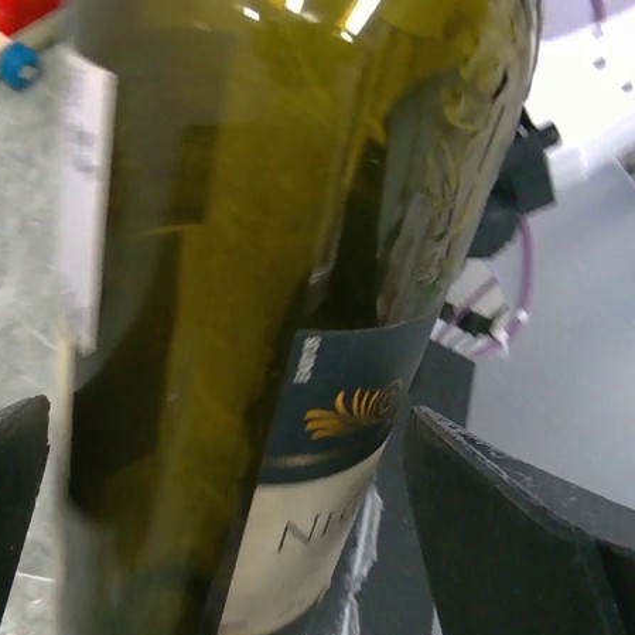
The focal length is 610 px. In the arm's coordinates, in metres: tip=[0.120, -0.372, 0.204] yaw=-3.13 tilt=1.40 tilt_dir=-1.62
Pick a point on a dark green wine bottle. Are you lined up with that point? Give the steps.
Dark green wine bottle: pixel (314, 113)
Where the gripper would land, going straight down: (223, 415)
Error right in the image ≈ -0.016 m (as if seen from straight overhead; perspective puts the point's pixel right of the landing spot)
Error up in the image ≈ 0.005 m
Image right, in the arm's axes = (cos(yaw), sin(yaw)) = (cos(-3.13), sin(-3.13)) = (-1.000, -0.012)
Image up, in the arm's axes = (-sin(yaw), cos(yaw)) = (0.012, -1.000)
Move = error right × image right + error up × image up = -0.016 × (-1.000, -0.012) + 0.005 × (0.012, -1.000) = (0.016, -0.005) m
Target = tip + move = (0.120, -0.372) + (0.016, -0.005) = (0.136, -0.377) m
Length of the move = √(0.016² + (-0.005)²) = 0.017 m
Lined up (within 0.02 m)? 0.017 < 0.02, so yes
